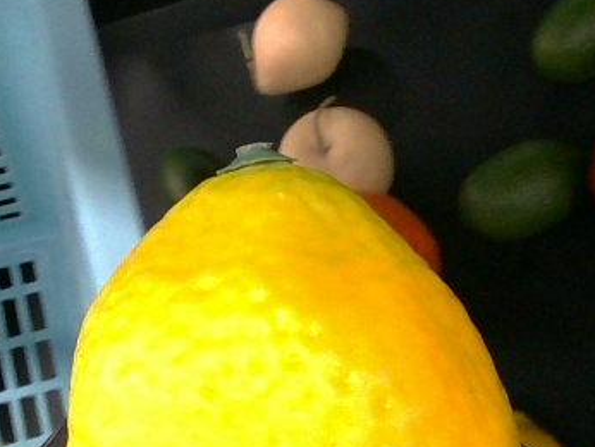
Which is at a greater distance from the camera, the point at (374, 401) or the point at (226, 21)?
the point at (226, 21)
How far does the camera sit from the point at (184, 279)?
3 inches
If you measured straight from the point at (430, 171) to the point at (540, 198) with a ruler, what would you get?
4 inches
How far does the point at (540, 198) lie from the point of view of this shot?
18 inches
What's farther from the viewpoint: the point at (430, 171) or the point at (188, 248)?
the point at (430, 171)
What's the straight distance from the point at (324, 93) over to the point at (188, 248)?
23 inches
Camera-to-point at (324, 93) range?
25 inches
